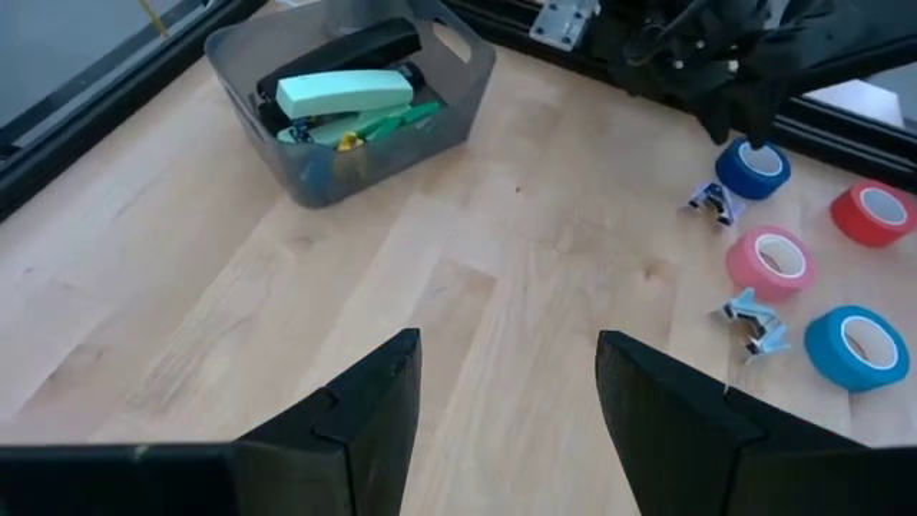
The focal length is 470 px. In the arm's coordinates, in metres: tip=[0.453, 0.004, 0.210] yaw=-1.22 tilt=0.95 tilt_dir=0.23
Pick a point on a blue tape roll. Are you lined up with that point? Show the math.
Blue tape roll: at (854, 344)
Spot straight below the gripper: (425, 484)
Offset right in the image ~ 0.318 m
Offset up in the image ~ 0.097 m
Image right, in the arm's axes = (cos(yaw), sin(yaw)) = (cos(-1.22), sin(-1.22)) = (0.344, -0.939)
Image up, in the arm's axes = (-sin(yaw), cos(yaw)) = (0.939, 0.344)
Move = offset right * image right + offset up * image up = 0.318 * (0.344, -0.939) + 0.097 * (0.939, 0.344) = (0.200, -0.265) m
Target = tip + move = (0.453, 0.004) + (0.200, -0.265) = (0.653, -0.261) m
Distance to move = sqrt(0.200**2 + (-0.265)**2) = 0.332 m
Lined up (within 0.02 m)? 0.332 >= 0.02, so no
